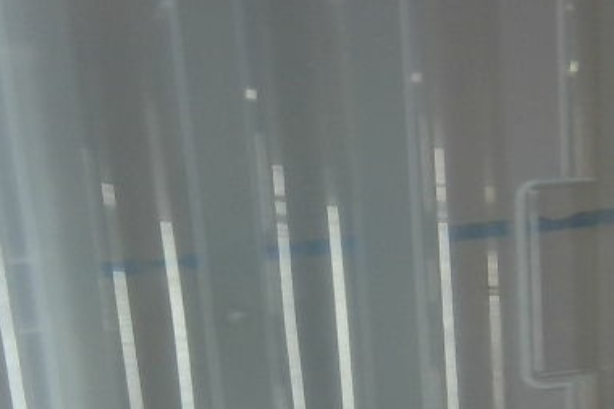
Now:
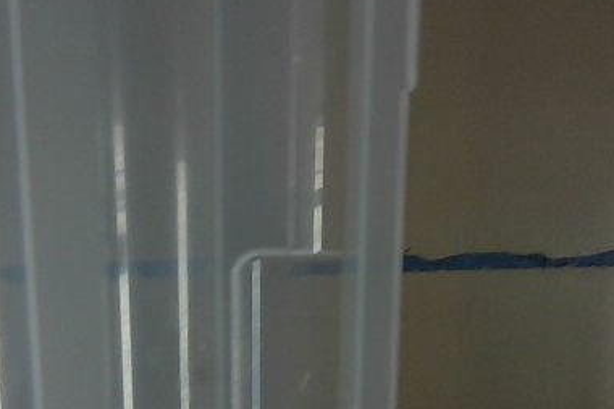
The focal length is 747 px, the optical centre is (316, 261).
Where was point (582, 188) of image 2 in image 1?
out of view
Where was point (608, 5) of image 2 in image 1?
out of view
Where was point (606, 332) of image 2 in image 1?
out of view
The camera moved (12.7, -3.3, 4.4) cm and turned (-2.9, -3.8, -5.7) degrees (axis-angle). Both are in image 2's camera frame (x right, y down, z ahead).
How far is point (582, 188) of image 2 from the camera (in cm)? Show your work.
Match in image 1: out of view, so can't triangulate
Depth by eye: about 43.7 cm
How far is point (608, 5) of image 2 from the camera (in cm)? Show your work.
Match in image 1: out of view, so can't triangulate
Depth by eye: about 41.6 cm
